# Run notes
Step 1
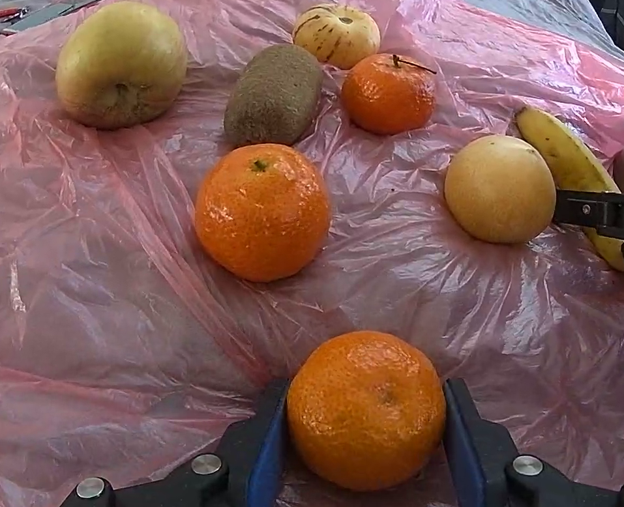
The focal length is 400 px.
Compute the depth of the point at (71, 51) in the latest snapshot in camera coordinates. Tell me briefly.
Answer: Close to 14.5 cm.
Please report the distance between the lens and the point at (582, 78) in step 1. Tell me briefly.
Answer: Around 29.1 cm.
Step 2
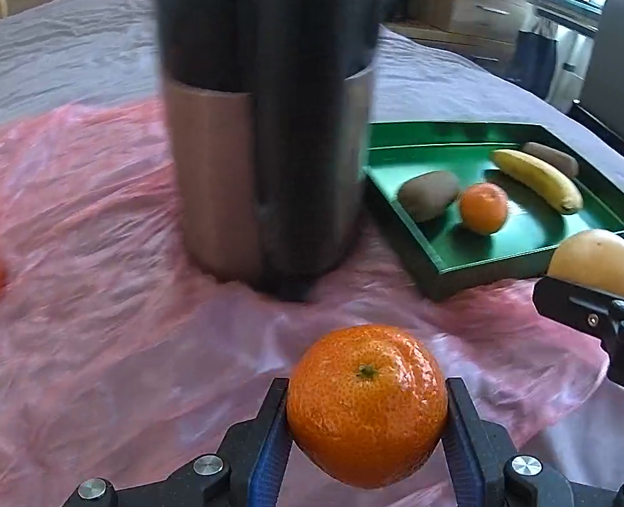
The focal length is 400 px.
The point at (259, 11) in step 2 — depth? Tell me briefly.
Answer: Somewhere near 10.9 cm.
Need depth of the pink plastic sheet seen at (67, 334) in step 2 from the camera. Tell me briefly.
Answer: Close to 23.1 cm.
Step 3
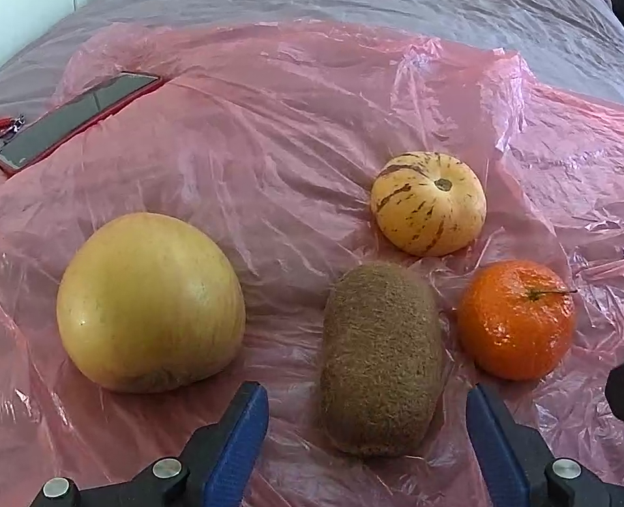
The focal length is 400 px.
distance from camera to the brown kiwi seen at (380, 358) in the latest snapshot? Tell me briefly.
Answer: Its depth is about 12.0 cm.
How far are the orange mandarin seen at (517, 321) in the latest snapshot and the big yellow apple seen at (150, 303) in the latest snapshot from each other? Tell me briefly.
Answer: About 12.0 cm apart.
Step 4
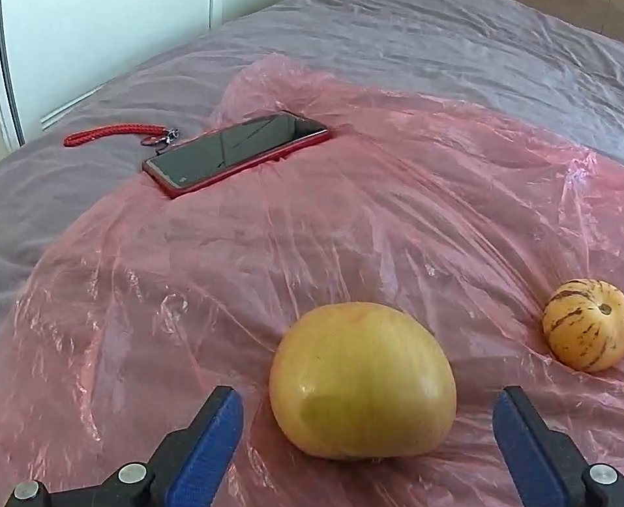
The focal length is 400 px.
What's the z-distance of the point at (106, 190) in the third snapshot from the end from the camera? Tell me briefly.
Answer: Approximately 32.2 cm.
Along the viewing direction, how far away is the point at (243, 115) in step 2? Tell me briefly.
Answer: The camera is 18.8 cm from the point at (243, 115) in step 2.
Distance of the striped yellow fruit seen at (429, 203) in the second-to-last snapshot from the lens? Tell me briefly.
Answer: Approximately 16.4 cm.
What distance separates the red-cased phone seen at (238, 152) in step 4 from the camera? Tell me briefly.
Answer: About 32.3 cm.
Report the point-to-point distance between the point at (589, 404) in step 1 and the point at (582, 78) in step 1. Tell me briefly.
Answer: I'd say 33.2 cm.
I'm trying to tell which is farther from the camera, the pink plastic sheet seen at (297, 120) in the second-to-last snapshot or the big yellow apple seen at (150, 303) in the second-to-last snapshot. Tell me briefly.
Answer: the pink plastic sheet
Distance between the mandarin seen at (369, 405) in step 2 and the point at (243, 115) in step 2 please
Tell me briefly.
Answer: The distance is about 15.2 cm.
